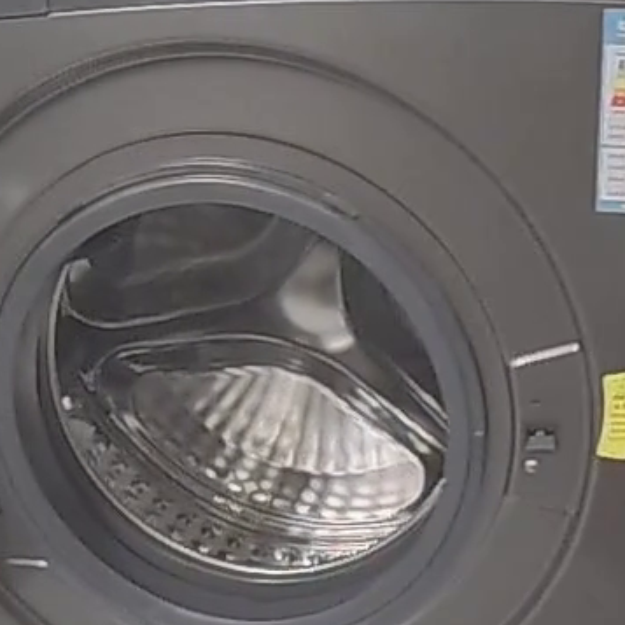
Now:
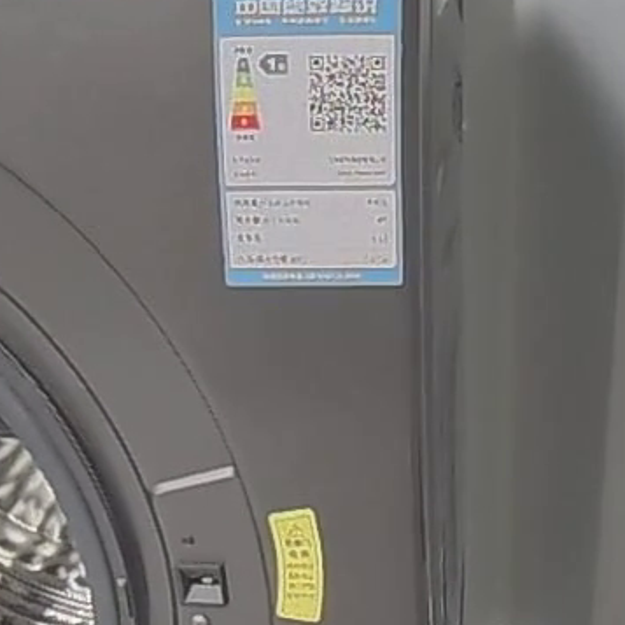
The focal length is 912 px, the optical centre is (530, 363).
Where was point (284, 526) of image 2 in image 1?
[614, 385]
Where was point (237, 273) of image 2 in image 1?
[604, 203]
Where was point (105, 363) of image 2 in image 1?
[490, 268]
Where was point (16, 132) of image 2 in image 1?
[447, 99]
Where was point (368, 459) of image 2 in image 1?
out of view
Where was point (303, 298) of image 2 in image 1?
out of view
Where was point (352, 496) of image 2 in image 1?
out of view
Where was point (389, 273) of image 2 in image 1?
out of view
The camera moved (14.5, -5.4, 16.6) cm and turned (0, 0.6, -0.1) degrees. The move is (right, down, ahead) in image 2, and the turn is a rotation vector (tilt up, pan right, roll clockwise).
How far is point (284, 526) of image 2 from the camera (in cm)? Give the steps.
Match in image 1: (614, 385)
Lens distortion: small
Without the rotation = (614, 385) rotated by (0, -0.6, 0.1) degrees = (604, 385)
Shift in x = 604 - 284 = 320 px
Pixels from centre = 604 - 530 = 74 px
Depth = (focal length × move right - pixels from centre × move ahead) / shift = (912 × 14.5 - 74 × 16.6) / 320 = (13224 - 1228.4) / 320 = 11995.6 / 320 = 37.5 cm
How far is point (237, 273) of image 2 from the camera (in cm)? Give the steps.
Match in image 1: (604, 203)
Lens distortion: too large to triangulate
Estimated depth ≈ 33.3 cm
